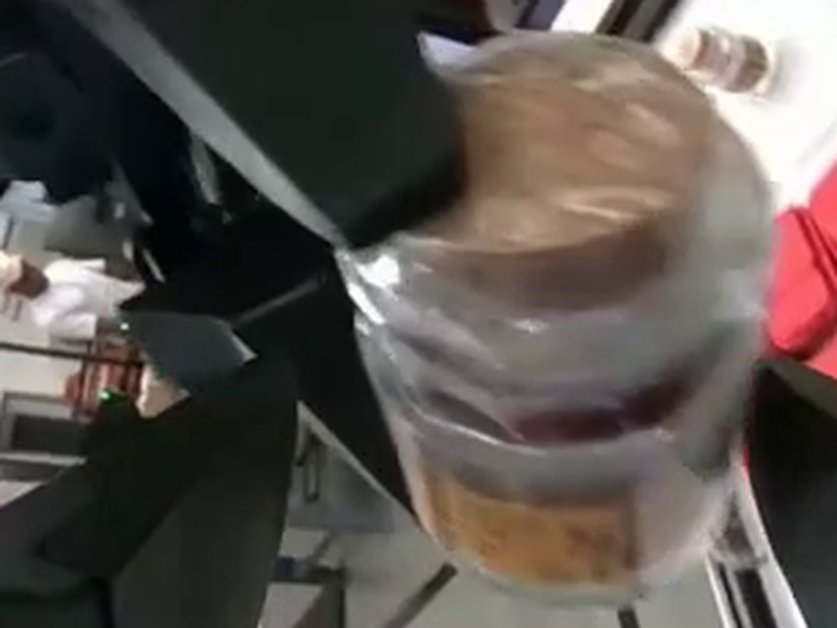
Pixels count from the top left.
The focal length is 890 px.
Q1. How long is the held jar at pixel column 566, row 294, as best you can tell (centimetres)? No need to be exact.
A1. 6 cm

